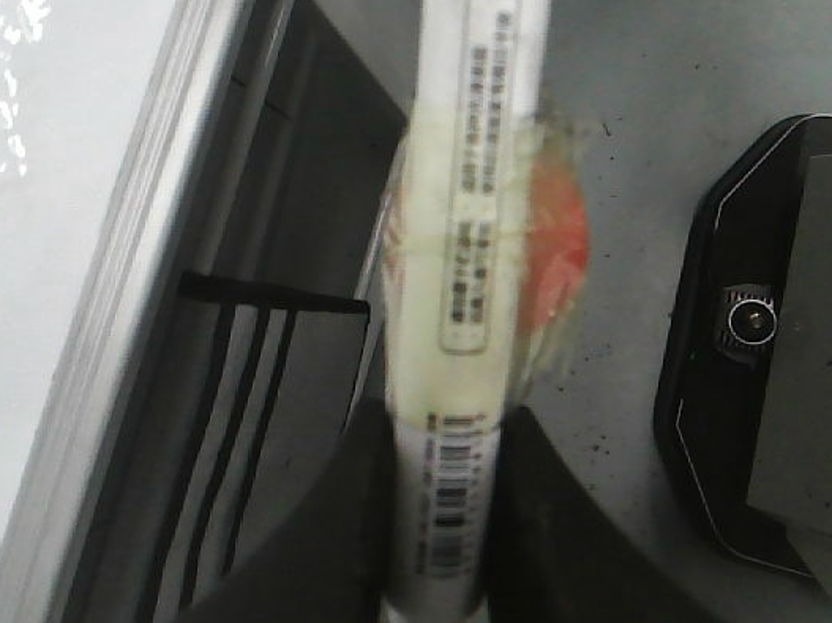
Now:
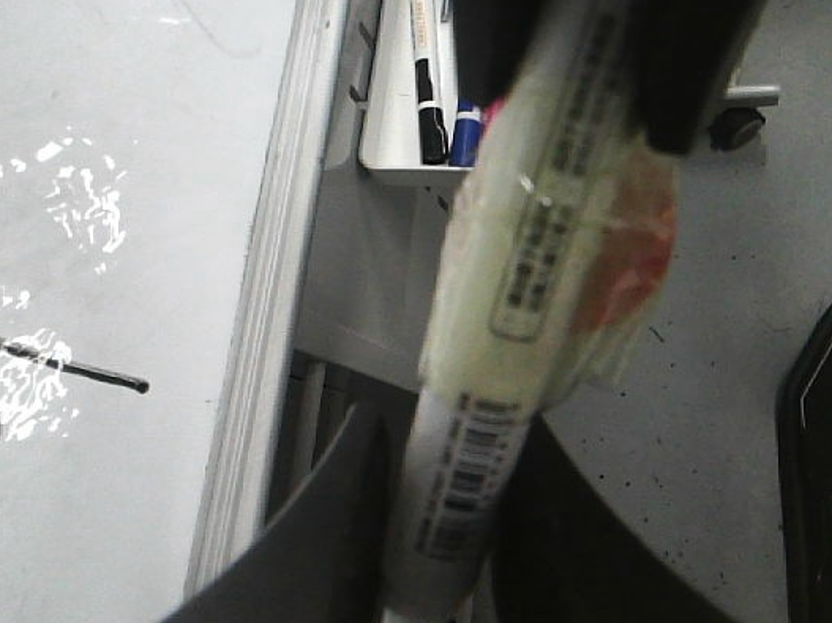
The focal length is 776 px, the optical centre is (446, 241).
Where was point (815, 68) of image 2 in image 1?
out of view
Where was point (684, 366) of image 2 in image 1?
[622, 161]
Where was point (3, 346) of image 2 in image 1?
out of view
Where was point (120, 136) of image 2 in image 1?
out of view
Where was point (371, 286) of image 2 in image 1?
out of view
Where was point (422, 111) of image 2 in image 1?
out of view
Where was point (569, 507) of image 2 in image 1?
on the gripper
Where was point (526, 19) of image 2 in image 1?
moved
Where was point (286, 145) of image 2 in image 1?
out of view
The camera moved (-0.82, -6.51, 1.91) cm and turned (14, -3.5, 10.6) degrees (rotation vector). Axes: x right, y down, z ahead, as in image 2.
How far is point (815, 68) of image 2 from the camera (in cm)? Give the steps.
Match in image 1: out of view, so can't triangulate
Depth by eye: about 111.1 cm
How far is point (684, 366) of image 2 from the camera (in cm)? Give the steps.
Match in image 1: (622, 161)
Lens distortion: small
Without the rotation = (622, 161) rotated by (-14, 3.5, -10.6) degrees = (672, 315)
Parallax in y = 315 - 366 = -51 px
Pixels from centre = 315 - 241 = 74 px
Depth = (focal length * move down - pixels from centre * move ahead) / parallax = (776 * (-6.51) - 74 * 1.91) / (-51) = (-5051.76 - 141.34) / (-51) = -5193.1 / (-51) = 101.8 cm
